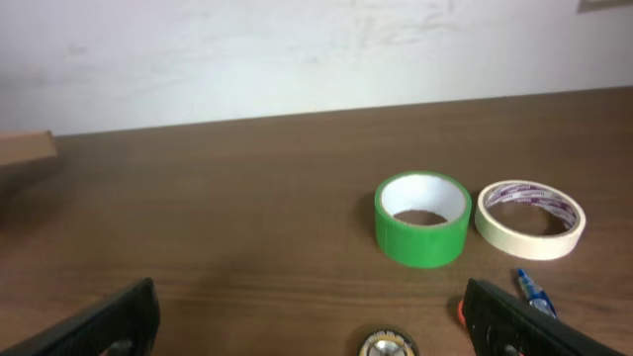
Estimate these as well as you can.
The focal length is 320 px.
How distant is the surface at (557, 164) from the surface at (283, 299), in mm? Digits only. 369
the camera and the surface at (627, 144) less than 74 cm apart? Yes.
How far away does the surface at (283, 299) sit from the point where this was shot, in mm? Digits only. 297
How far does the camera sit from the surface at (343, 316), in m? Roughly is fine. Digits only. 0.27
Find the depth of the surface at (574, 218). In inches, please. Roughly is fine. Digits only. 12
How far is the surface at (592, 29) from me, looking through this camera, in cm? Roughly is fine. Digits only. 50
